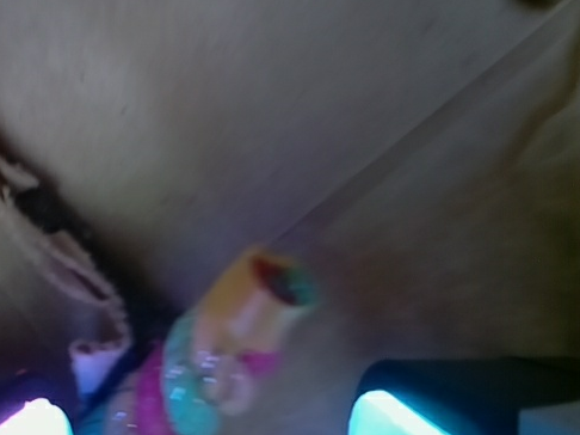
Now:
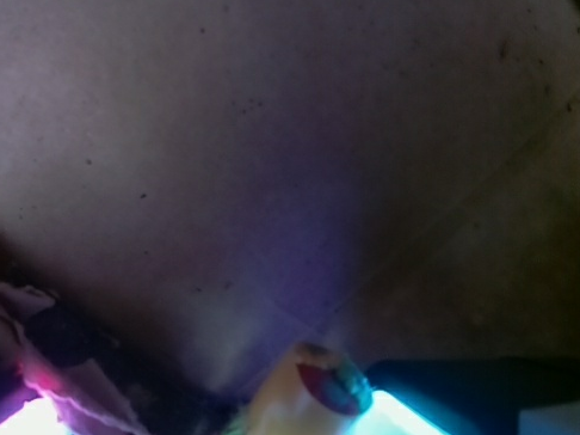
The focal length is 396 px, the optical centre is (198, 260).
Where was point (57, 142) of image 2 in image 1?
[59, 57]
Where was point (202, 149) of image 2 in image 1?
[176, 75]
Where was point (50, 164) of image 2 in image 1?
[51, 74]
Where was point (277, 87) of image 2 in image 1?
[240, 30]
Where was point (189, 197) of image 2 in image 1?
[161, 115]
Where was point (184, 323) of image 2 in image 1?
[148, 230]
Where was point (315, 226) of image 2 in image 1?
[265, 152]
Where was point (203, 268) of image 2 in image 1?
[168, 180]
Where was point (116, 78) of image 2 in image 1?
[112, 9]
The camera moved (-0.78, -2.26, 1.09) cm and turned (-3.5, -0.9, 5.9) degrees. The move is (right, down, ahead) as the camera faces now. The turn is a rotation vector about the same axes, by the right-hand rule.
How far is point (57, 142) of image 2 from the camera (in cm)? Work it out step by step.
Match in image 1: (59, 57)
Lens distortion: too large to triangulate
Estimated depth: about 6.2 cm
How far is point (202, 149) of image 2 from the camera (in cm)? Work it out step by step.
Match in image 1: (176, 75)
Lens distortion: small
With the camera's turn undone = (176, 75) rotated by (3.5, 0.9, -5.9) degrees = (161, 48)
Disparity in y = 48 - 149 = -101 px
Pixels from centre = 48 - 260 = -212 px
Depth = (focal length * move down - pixels from centre * move ahead) / disparity = (396 * (-2.26) - (-212) * 1.09) / (-101) = (-894.96 - (-231.08)) / (-101) = -663.88 / (-101) = 6.6 cm
